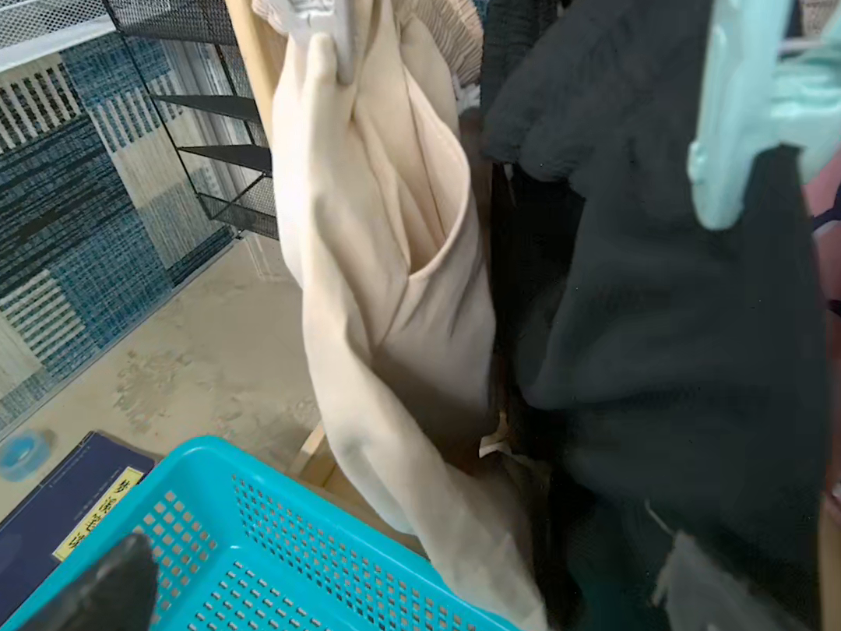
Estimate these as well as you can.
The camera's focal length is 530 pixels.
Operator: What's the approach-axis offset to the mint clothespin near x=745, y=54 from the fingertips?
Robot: About 1.7 cm.
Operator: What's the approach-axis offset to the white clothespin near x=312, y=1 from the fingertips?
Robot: About 11.4 cm.
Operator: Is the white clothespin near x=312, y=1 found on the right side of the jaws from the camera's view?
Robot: No
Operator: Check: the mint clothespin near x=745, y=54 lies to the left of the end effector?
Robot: No
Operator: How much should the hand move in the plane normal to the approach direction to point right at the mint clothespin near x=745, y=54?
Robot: 4.6 cm right, then 8.1 cm up.
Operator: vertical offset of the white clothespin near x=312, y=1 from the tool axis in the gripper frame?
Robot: 8.6 cm up.
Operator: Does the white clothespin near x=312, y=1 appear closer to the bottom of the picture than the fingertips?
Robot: No.
